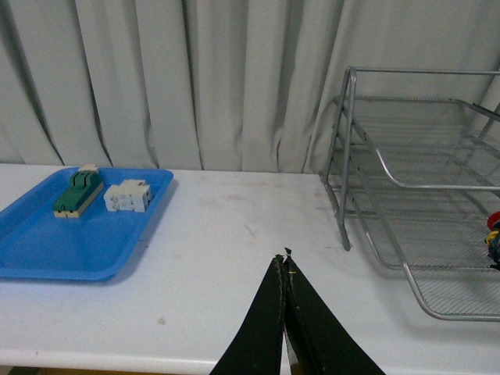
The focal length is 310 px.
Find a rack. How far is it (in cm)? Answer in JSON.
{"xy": [427, 211], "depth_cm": 60.6}
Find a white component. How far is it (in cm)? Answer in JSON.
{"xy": [130, 195], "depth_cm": 56.8}
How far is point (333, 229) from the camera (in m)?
0.56
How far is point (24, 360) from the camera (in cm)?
34.5
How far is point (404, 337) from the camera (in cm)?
37.2
